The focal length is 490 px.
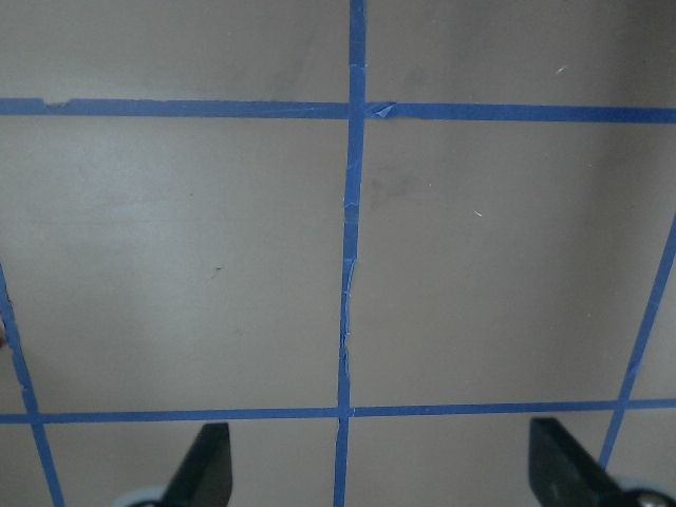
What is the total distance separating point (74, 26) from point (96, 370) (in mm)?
236

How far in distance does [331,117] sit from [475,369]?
0.225 metres

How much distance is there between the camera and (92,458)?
0.401 meters

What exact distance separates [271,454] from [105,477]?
142 mm

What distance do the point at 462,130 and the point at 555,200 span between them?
8.4 cm

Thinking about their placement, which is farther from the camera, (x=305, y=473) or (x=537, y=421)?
(x=305, y=473)

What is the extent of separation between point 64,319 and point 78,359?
3.5 centimetres

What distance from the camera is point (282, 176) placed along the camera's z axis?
0.318 m

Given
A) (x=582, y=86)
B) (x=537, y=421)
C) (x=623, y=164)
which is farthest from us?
(x=623, y=164)

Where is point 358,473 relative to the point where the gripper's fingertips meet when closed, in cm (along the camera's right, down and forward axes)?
(0.4, 13.2, 26.5)

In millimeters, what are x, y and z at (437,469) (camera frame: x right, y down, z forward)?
(86, 188, 429)

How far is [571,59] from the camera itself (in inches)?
11.84

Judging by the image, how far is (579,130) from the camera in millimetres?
318

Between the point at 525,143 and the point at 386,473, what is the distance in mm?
297

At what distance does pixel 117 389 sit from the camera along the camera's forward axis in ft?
1.232

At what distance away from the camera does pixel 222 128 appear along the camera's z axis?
0.997 feet

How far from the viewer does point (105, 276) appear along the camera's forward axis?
1.109 feet

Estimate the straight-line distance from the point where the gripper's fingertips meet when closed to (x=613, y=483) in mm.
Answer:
70

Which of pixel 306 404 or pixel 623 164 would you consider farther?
pixel 306 404

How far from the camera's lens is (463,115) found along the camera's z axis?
0.310m

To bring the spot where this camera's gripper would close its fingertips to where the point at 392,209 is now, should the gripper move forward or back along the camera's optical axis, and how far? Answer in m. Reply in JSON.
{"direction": "forward", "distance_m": 0.172}

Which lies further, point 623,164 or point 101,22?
point 623,164

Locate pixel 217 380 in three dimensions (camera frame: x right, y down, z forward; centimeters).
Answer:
(-9.4, 9.7, 37.8)

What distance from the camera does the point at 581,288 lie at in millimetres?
366

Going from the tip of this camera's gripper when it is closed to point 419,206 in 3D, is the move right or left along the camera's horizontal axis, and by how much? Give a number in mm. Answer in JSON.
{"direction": "right", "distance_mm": 42}

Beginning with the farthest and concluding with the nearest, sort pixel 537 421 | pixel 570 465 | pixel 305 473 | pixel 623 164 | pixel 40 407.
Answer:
pixel 305 473
pixel 40 407
pixel 623 164
pixel 537 421
pixel 570 465

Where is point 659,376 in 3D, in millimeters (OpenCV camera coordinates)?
(265, 100, 403)
